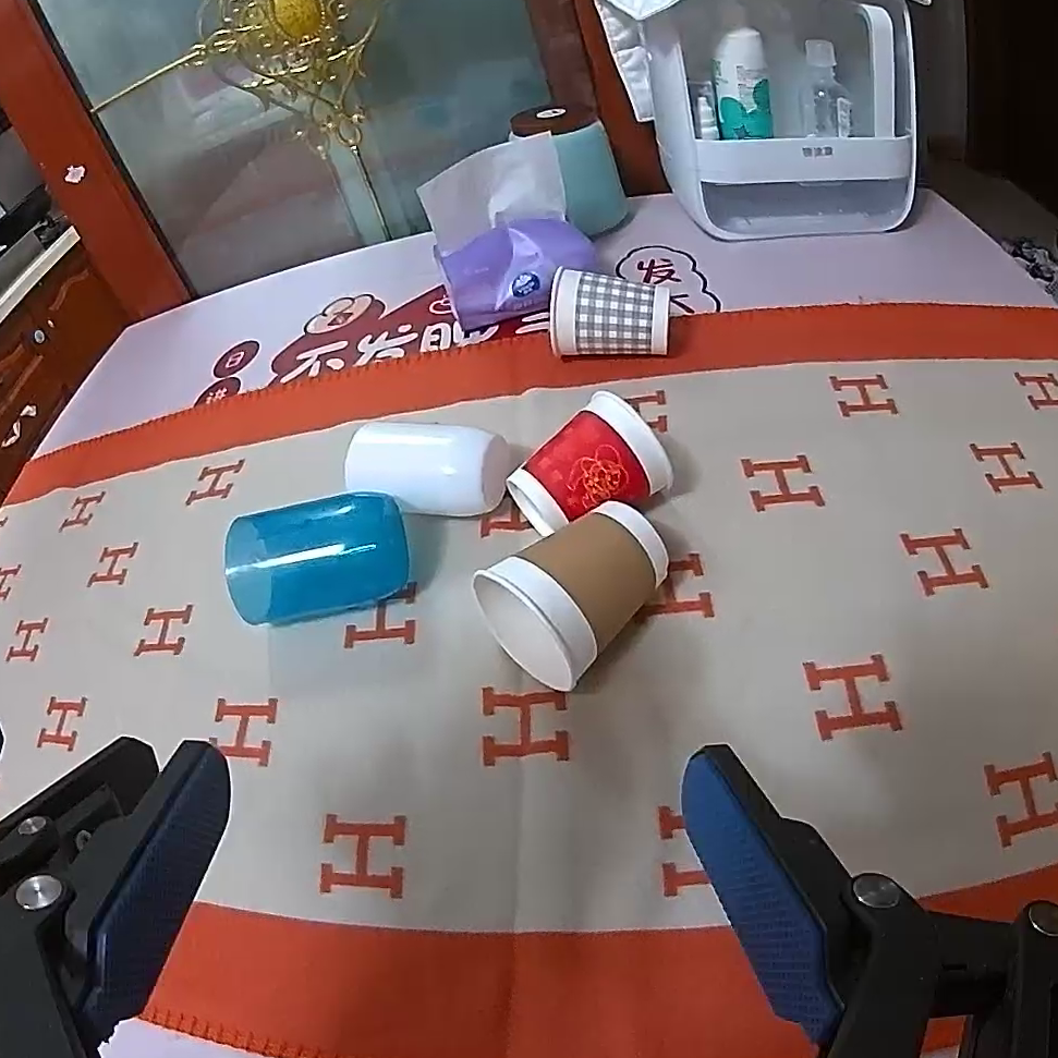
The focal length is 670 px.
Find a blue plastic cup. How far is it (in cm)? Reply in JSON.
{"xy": [319, 556], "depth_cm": 40.2}
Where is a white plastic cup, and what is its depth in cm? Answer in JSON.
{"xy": [428, 467], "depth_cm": 41.6}
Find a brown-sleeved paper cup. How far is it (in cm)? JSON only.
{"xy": [556, 599], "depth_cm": 31.8}
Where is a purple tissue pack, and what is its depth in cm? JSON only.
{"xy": [501, 275], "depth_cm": 55.8}
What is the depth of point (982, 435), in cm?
36.7
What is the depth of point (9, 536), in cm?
64.2
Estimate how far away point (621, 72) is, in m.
0.587
